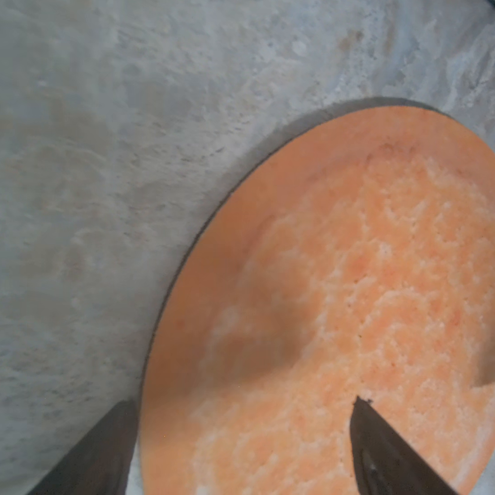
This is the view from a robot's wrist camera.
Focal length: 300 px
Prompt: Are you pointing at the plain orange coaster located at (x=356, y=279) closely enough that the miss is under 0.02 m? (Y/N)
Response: N

